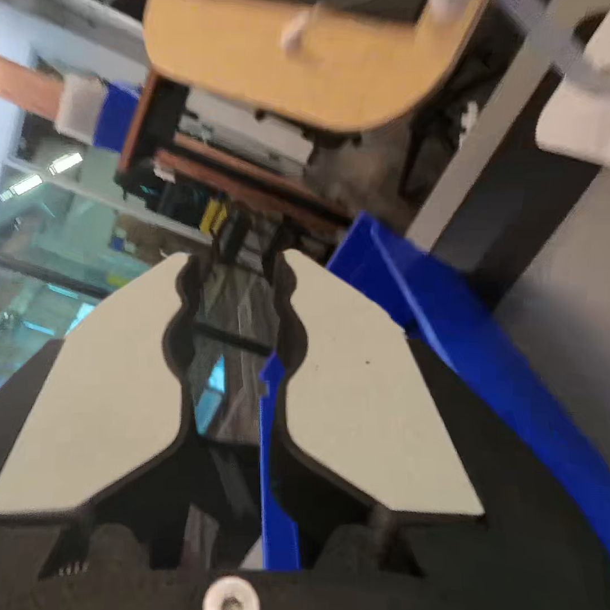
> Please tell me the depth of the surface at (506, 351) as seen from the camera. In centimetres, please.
31.7 centimetres
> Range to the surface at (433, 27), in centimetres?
22.7 centimetres
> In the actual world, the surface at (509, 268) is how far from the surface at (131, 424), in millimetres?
354 millimetres
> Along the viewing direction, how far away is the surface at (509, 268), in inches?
14.7 inches
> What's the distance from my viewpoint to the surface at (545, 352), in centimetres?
31.8 centimetres
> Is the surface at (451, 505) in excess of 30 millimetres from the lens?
Yes
